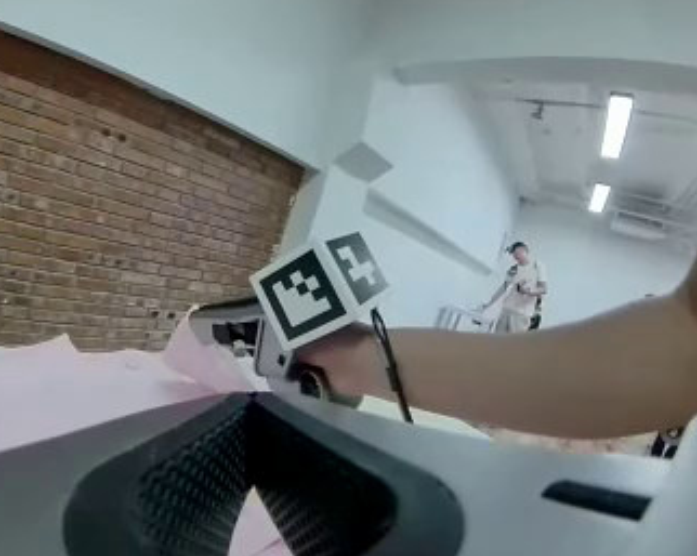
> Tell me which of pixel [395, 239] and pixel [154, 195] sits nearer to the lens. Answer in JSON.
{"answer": "pixel [154, 195]"}
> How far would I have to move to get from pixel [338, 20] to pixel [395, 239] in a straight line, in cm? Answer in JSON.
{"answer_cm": 185}
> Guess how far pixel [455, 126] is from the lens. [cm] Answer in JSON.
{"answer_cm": 323}
